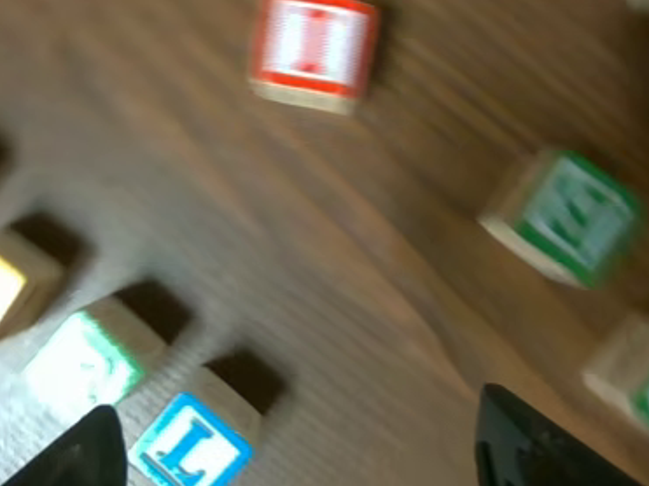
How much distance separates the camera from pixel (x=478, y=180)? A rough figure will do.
21 centimetres
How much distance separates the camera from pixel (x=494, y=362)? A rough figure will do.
21 centimetres
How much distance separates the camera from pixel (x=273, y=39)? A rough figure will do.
17 centimetres
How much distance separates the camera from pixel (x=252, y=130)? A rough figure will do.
20 centimetres
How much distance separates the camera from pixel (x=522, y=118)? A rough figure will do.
21 centimetres
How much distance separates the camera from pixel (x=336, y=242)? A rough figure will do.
21 centimetres
